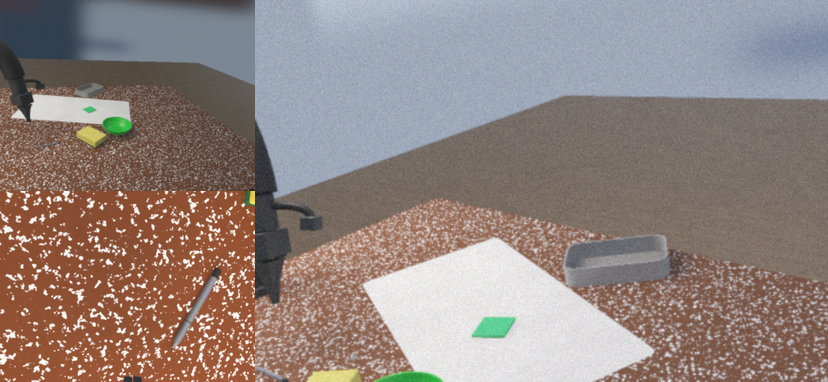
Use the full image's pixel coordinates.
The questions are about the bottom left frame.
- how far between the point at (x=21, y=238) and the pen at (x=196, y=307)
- 176 millimetres
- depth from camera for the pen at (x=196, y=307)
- 219 millimetres
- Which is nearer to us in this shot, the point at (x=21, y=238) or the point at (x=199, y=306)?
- the point at (x=21, y=238)
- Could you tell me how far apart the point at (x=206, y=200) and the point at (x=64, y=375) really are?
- 221 millimetres
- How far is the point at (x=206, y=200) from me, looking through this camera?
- 204 millimetres
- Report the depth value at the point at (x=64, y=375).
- 208 millimetres
